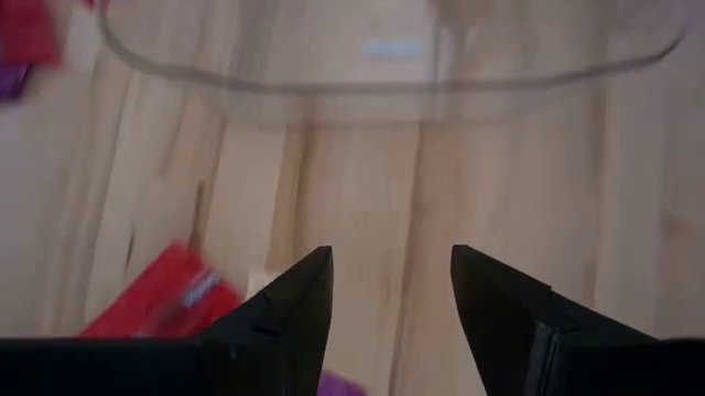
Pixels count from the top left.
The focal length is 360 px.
the red packet at (166, 303) to point (96, 121) dist: 134mm
point (195, 303) to point (595, 120) dist: 313mm
point (106, 132) to point (563, 196) dist: 326mm
point (574, 252) to point (398, 99) dist: 168mm
distance camera to the red packet at (166, 303): 229mm
lens-to-point (106, 132) distance: 243mm
point (195, 303) camera distance: 231mm
depth at point (563, 196): 258mm
